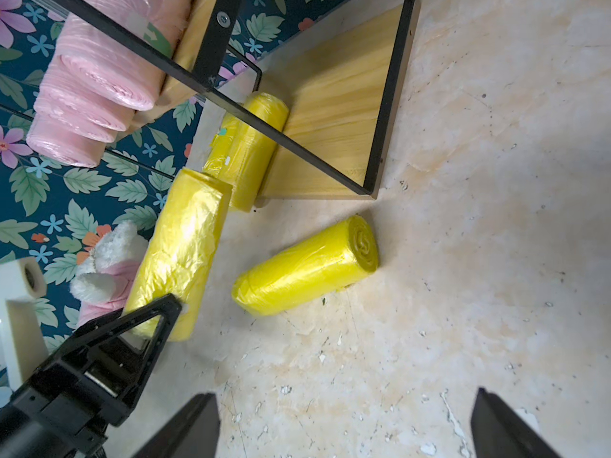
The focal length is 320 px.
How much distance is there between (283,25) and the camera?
0.538 m

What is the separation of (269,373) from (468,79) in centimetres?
31.1

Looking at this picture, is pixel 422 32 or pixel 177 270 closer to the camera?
pixel 177 270

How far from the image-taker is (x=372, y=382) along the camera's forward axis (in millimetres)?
242

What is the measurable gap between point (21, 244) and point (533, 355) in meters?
0.741

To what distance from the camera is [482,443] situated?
8.3 centimetres

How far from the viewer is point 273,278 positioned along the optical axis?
288 mm

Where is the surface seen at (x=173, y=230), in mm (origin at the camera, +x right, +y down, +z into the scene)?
(-106, 1, 274)

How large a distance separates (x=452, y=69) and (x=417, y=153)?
0.243 ft

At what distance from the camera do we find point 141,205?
713 mm

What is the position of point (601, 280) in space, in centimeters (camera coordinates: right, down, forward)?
(15.9, 2.6, 15.8)

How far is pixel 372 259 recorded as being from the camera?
0.851 feet

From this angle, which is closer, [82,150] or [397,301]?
[397,301]

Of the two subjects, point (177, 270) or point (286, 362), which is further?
point (286, 362)

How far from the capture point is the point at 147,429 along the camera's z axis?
0.491 m

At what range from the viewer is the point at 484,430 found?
0.081 metres

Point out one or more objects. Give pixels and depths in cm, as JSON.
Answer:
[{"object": "white bracket", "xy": [15, 296], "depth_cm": 23.9}]

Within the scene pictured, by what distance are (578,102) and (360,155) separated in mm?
167
